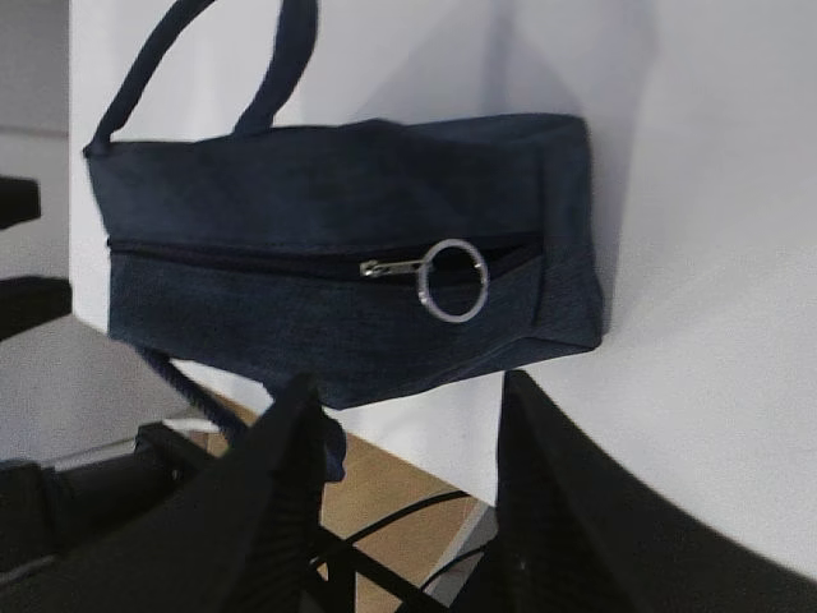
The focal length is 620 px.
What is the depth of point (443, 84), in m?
0.417
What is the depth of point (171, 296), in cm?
30.6
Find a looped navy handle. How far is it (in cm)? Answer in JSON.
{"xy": [296, 35], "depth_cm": 23.2}
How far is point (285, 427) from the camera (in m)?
0.094
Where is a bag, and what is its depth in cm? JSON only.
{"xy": [387, 258], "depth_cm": 23.1}
